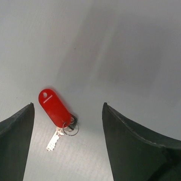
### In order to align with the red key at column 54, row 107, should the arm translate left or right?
Left.

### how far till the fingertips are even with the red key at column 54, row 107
1.7 centimetres.

